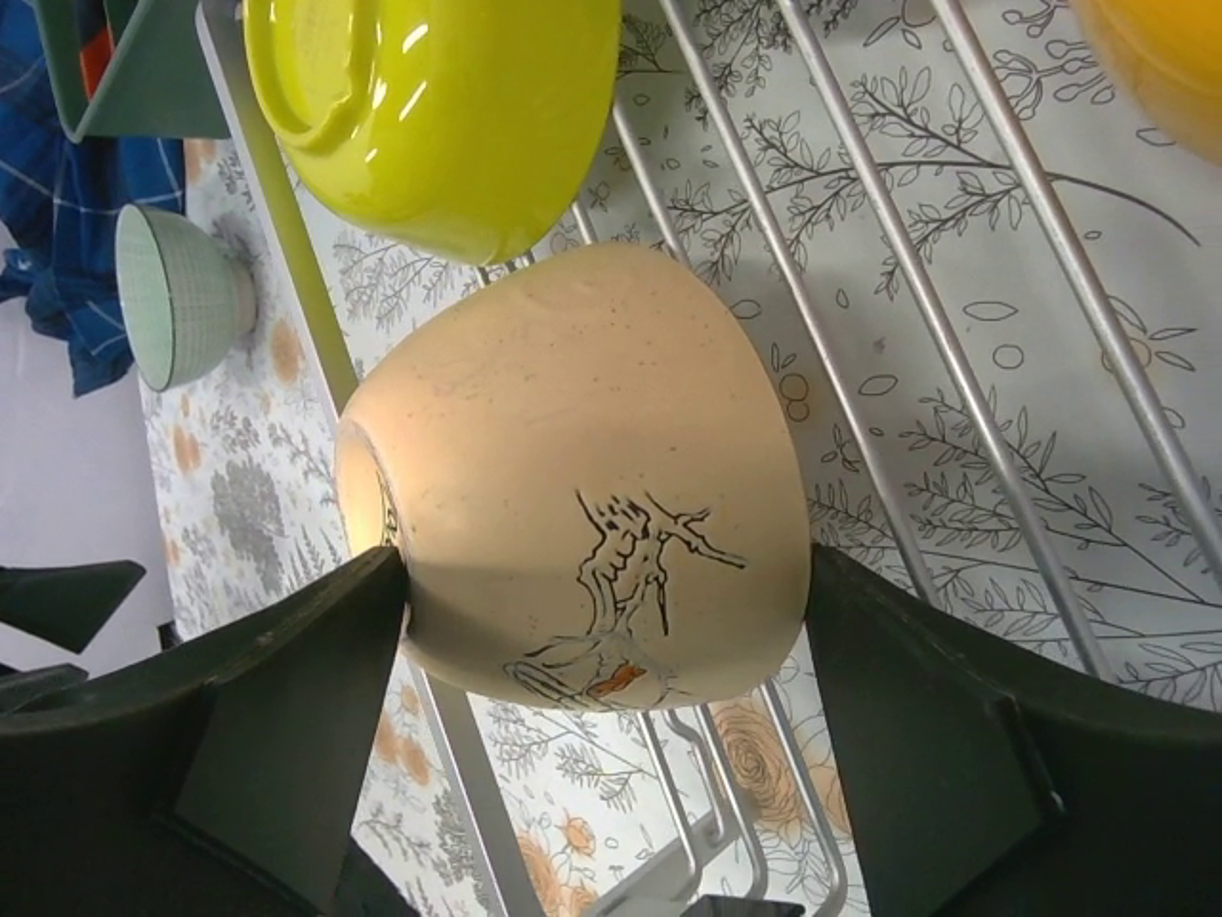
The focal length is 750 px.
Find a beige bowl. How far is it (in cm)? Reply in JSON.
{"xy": [573, 438], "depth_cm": 13.3}
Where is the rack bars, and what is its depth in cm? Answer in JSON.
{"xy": [873, 172], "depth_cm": 13.8}
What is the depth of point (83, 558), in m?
0.748
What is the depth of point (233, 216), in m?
0.475
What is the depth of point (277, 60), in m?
0.191
